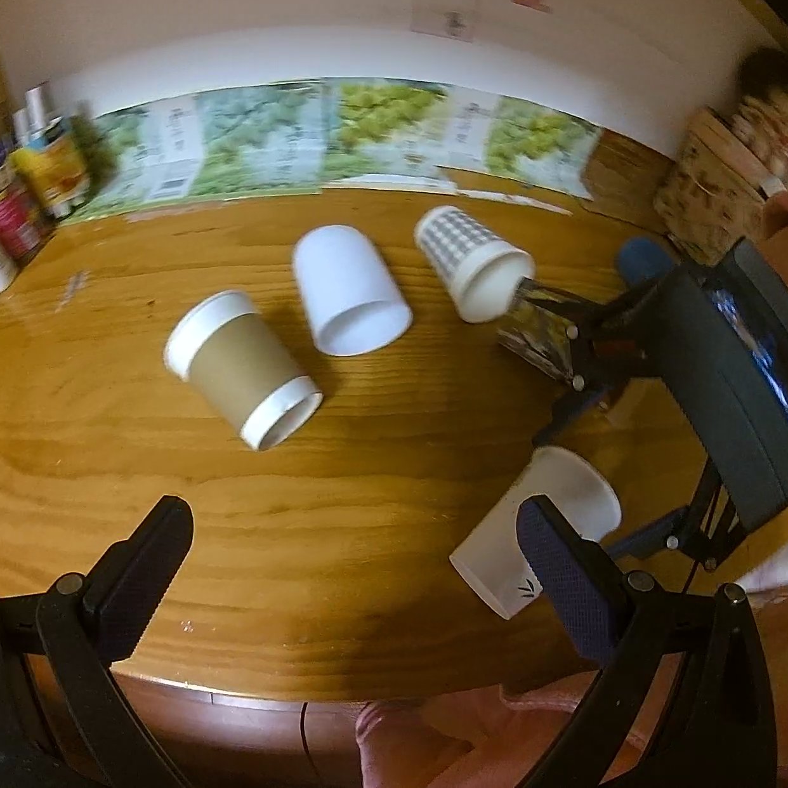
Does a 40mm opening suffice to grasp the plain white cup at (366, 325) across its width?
No

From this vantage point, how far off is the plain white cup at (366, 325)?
About 0.279m

